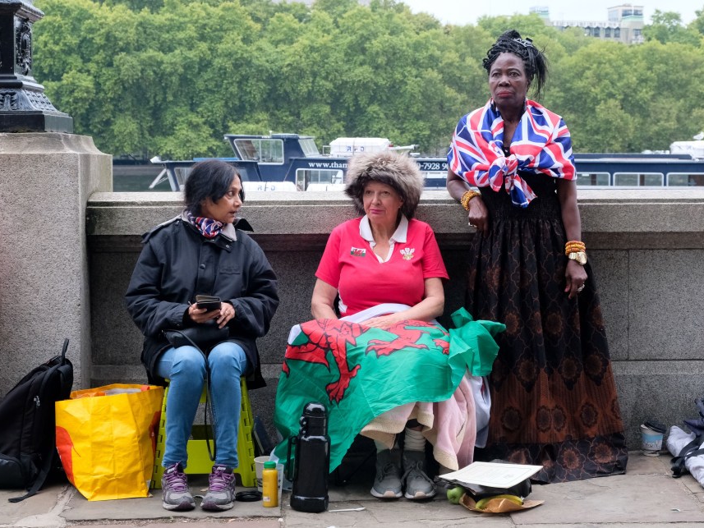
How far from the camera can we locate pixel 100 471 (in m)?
3.99

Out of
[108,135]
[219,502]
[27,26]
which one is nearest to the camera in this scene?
[219,502]

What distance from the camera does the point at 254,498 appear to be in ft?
13.0

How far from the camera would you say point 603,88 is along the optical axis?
58.9 metres

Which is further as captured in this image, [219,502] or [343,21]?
[343,21]

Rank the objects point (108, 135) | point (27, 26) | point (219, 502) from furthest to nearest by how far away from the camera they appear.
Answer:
point (108, 135), point (27, 26), point (219, 502)

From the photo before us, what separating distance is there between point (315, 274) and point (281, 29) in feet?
200

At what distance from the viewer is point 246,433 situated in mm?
4078

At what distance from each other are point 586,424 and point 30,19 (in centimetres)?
330

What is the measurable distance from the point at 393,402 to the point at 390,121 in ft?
185

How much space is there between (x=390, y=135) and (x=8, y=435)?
55.0 m

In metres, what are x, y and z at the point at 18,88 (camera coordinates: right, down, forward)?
(-1.56, -0.82, 4.51)

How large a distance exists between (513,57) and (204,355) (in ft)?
6.27

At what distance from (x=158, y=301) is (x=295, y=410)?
746mm

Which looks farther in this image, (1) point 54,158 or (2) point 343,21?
(2) point 343,21

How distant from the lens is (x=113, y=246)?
469 cm

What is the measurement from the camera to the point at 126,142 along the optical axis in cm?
5567

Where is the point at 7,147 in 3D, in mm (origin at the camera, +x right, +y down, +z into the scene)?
(-1564, -530, 4389)

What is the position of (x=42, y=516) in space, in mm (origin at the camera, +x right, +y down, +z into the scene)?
(-1208, 987, 3766)

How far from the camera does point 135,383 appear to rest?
478 cm

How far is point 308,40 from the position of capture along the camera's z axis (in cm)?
6043

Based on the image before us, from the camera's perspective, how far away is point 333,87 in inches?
2299

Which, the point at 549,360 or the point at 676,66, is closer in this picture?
the point at 549,360
